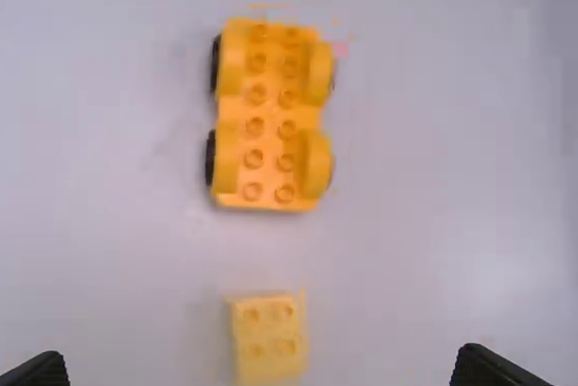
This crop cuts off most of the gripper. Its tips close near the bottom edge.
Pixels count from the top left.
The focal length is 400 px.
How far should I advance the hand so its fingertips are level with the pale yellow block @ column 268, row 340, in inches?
3
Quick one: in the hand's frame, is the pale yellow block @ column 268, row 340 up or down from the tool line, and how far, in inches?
down: 2
